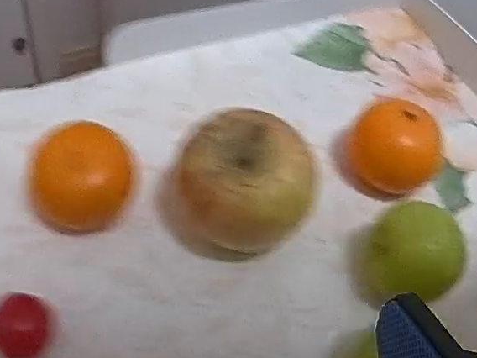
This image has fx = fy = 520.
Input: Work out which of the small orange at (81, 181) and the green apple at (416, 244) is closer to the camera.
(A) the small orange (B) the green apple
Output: B
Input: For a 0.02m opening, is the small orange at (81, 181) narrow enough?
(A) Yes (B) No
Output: B
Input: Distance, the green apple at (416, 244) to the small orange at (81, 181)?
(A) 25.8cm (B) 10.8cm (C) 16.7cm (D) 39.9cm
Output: C
